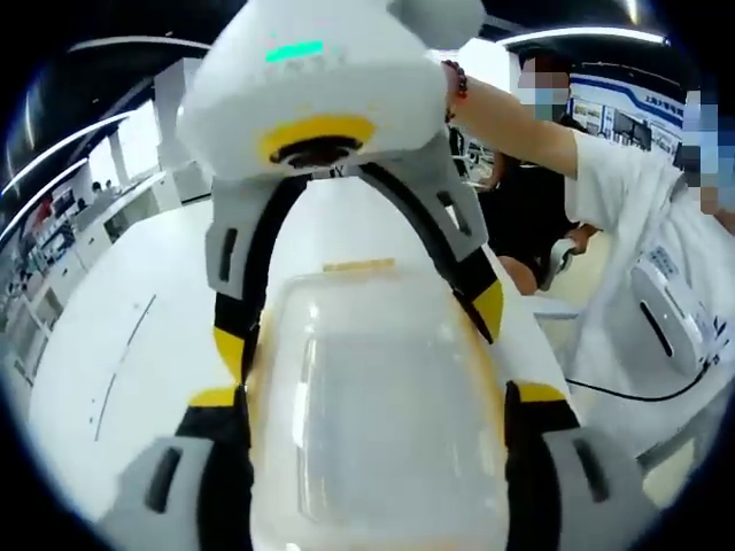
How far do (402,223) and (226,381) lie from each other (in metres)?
0.360

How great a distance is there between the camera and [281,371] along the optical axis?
21.0cm

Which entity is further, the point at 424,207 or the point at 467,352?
the point at 467,352

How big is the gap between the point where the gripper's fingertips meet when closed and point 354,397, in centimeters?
8.8

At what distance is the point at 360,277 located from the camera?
12.32 inches

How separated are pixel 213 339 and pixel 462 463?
0.289m

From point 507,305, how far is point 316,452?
0.256 meters

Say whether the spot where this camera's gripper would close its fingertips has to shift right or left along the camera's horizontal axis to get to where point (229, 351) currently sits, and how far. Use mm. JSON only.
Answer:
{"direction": "left", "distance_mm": 81}

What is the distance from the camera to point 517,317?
244 mm

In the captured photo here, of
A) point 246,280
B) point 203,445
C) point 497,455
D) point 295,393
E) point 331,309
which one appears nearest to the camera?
point 203,445

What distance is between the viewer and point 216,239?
0.322 feet

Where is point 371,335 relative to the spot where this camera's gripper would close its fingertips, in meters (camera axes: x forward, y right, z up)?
(0.118, 0.001, -0.012)

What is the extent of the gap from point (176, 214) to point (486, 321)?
898mm

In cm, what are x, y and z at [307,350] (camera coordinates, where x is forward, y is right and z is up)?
(23.0, -6.7, -7.7)

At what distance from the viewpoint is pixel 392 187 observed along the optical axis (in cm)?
10.4

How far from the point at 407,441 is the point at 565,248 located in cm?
81.3

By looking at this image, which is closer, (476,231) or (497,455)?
(476,231)

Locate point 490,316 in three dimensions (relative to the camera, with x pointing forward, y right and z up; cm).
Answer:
(12.9, 6.9, -2.5)

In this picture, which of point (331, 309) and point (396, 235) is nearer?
point (331, 309)

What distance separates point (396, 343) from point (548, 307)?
44.8 centimetres

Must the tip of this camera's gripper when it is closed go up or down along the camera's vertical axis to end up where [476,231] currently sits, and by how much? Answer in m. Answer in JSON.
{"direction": "up", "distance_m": 0.072}

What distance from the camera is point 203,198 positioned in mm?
2974

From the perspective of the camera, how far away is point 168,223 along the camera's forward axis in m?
0.549

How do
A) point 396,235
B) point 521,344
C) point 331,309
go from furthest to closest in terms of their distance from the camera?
1. point 396,235
2. point 331,309
3. point 521,344

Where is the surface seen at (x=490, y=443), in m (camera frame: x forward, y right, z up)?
(0.145, 0.096, -0.139)

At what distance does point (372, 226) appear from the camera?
412 mm

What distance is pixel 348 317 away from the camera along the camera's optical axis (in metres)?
0.262
